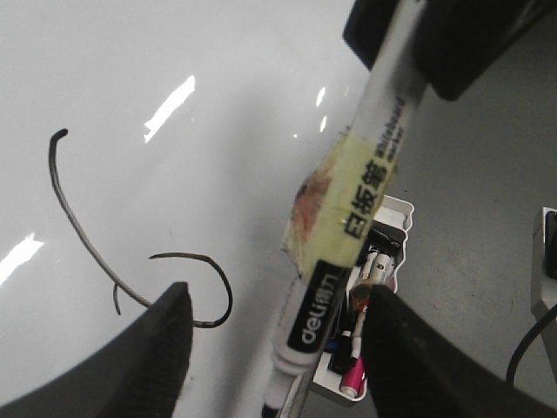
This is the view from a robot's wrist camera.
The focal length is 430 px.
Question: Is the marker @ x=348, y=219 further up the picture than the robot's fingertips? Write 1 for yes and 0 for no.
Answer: 1

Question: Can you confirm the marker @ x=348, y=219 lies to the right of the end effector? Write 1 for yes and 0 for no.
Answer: 1

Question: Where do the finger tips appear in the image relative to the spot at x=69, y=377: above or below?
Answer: above

